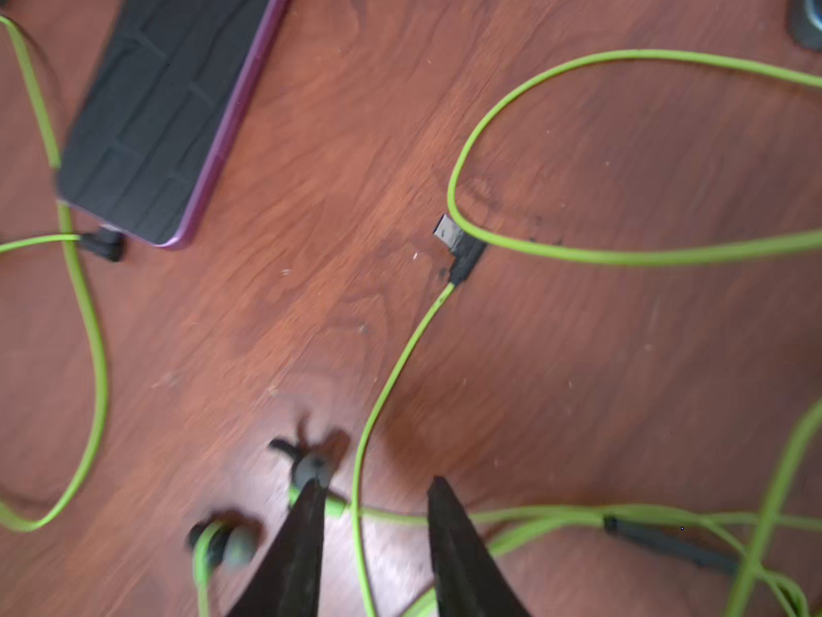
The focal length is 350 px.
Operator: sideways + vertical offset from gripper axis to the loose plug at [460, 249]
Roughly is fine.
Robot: right: 1 in and up: 2 in
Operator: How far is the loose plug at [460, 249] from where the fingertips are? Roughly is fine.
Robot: 3 in
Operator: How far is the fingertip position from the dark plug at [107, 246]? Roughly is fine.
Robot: 6 in
